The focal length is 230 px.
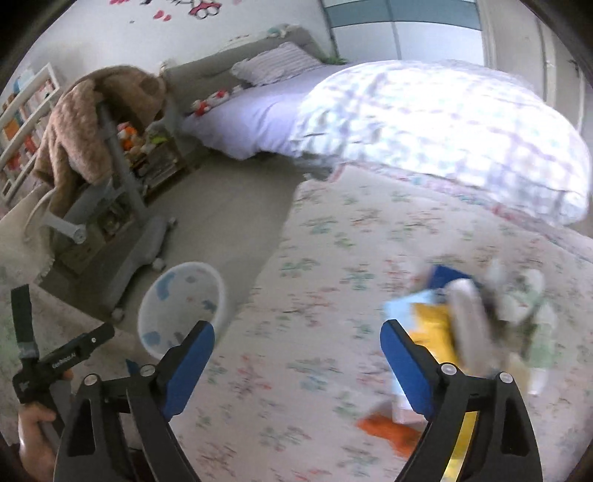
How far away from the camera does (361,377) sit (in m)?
0.209

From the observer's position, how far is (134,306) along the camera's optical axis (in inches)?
31.31

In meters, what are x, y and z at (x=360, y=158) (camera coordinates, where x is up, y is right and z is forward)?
(0.215, 0.131, 0.438)

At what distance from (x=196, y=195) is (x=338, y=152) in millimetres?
1019

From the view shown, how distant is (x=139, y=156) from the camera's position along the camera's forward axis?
1.163 m

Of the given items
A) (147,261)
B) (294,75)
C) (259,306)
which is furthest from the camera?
(294,75)

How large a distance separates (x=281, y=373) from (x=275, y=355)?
2.4 centimetres

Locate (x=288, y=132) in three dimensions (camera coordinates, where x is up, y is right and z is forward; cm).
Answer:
(40.8, -3.1, 64.9)

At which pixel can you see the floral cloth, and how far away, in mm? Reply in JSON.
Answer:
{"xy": [333, 297], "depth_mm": 275}

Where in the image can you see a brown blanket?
(89, 121)

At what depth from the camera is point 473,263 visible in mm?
245

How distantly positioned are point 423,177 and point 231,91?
1.486 metres

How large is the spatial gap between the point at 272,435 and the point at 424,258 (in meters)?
0.283

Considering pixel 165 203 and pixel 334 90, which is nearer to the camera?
pixel 334 90

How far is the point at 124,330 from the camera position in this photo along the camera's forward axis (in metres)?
0.731

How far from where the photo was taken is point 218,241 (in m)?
0.890

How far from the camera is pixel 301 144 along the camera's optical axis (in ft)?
1.691

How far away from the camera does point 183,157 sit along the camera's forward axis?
1415 millimetres

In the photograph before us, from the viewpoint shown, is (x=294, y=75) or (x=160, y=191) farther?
(x=160, y=191)
